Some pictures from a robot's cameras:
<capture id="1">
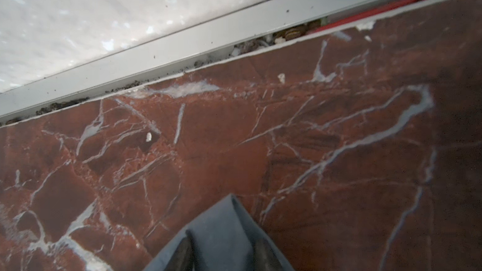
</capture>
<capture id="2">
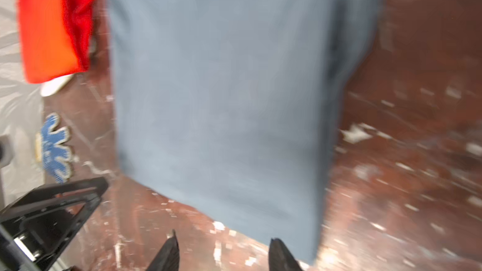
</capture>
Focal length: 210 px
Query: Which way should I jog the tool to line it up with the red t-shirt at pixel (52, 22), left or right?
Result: Left.
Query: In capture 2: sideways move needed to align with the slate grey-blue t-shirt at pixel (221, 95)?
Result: 2 mm right.
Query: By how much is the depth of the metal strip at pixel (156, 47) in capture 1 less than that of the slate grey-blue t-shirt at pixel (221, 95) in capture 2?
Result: 30 mm.
